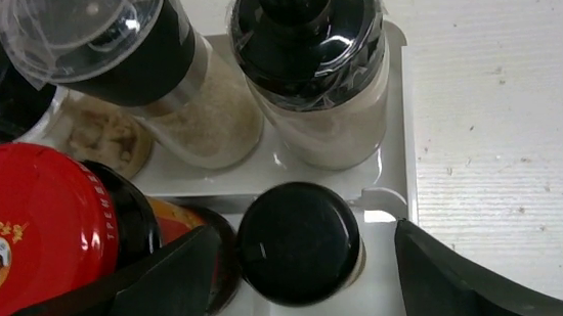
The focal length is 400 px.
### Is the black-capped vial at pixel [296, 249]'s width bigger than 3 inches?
no

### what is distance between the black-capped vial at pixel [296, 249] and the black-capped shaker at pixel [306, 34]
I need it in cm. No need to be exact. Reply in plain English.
Straight-line distance, the black-capped vial at pixel [296, 249] to the black-capped shaker at pixel [306, 34]: 7 centimetres.

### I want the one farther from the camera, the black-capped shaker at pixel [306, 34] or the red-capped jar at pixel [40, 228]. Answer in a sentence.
Depth comparison of the black-capped shaker at pixel [306, 34] and the red-capped jar at pixel [40, 228]: the farther is the black-capped shaker.

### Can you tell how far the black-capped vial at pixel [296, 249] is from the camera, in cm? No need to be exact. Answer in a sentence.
From where the picture was taken, the black-capped vial at pixel [296, 249] is about 13 centimetres away.

